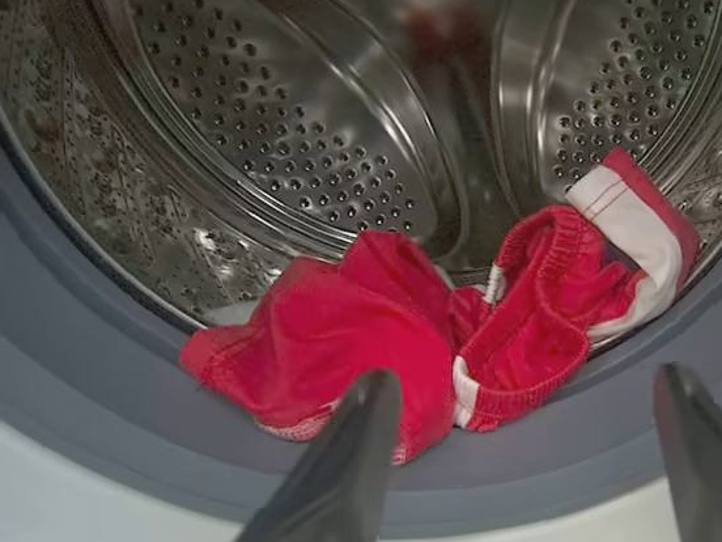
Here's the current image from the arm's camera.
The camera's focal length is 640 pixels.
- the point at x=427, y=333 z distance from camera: 12 inches.
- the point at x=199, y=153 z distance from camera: 24 inches.
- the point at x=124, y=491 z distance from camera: 10 inches.
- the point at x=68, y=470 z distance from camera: 10 inches.
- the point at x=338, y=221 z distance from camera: 24 inches.
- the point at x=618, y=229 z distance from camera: 11 inches.
